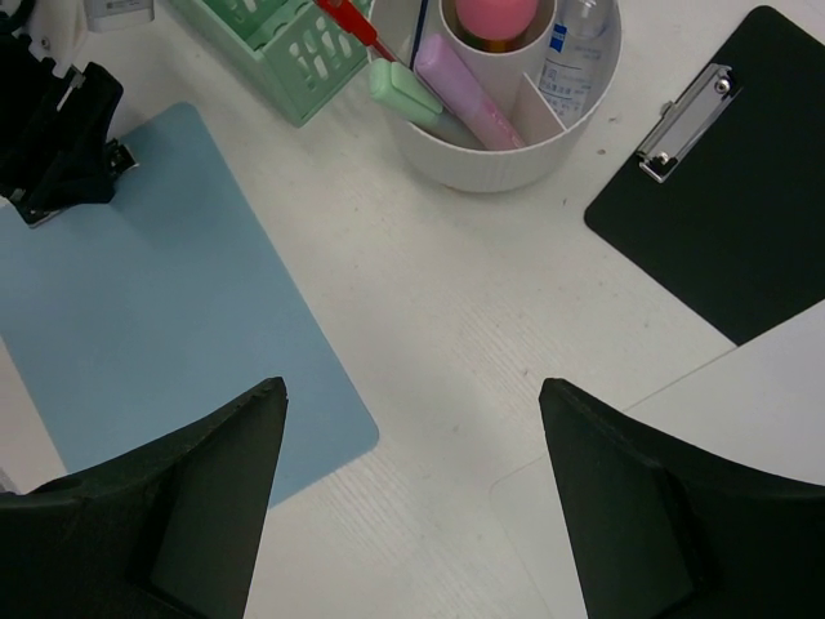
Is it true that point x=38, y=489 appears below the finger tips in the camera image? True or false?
True.

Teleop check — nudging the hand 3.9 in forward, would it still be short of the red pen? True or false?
true

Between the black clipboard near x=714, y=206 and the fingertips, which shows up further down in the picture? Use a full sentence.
In the picture, the fingertips appear further down.

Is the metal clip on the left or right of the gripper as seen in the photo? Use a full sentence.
Horizontally, the metal clip is offset from the gripper to the right.

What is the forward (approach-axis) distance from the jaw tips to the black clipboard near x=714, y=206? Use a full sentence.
The forward offset of the black clipboard from the gripper's fingertips along the tool axis is 8.6 in.

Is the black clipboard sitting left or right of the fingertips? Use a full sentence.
To grasp the black clipboard, the jaws have to slide right.

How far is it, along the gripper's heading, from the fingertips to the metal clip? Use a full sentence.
The forward offset of the metal clip from the gripper's fingertips along the tool axis is 10.7 in.

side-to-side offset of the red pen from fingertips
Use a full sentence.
The arm's lateral step to align the jaws with the red pen is 1.2 in to the left.

